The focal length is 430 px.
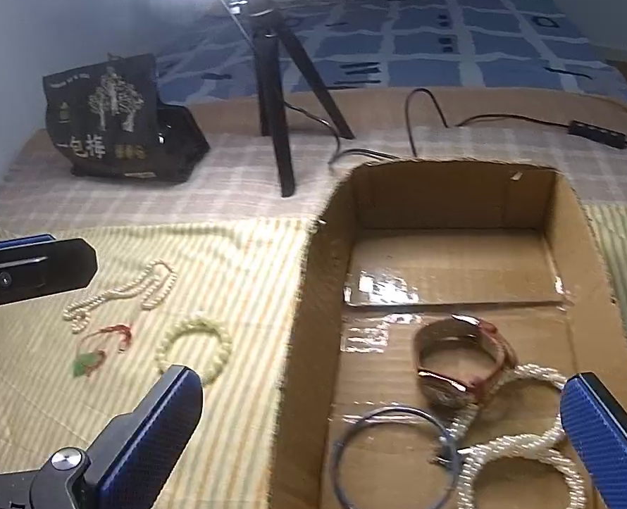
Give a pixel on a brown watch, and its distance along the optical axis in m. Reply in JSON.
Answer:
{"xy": [462, 358], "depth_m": 0.257}

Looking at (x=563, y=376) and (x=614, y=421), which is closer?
(x=614, y=421)

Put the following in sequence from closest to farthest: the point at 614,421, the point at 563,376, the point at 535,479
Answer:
the point at 614,421
the point at 535,479
the point at 563,376

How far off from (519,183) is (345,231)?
0.136 meters

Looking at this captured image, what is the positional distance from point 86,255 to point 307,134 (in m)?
0.382

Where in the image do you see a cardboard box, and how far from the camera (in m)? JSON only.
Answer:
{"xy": [303, 331], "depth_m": 0.238}

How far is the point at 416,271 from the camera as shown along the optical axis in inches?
12.15

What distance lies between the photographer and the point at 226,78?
27.32 inches

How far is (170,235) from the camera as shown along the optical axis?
0.402 m

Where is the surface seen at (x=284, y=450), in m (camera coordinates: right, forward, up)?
(-0.016, 0.191, -0.093)

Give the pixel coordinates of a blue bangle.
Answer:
(395, 463)

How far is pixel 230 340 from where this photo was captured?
30.8cm

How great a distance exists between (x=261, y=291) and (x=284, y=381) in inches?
5.23

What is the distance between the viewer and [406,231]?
339 millimetres

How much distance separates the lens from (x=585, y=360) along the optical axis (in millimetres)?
220

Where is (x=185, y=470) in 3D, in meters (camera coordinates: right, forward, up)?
(-0.085, 0.242, -0.135)

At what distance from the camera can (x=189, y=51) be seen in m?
0.888

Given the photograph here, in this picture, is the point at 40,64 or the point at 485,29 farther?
the point at 485,29

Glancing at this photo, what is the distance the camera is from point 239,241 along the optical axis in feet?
1.217

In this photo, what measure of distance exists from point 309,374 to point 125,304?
0.667 ft
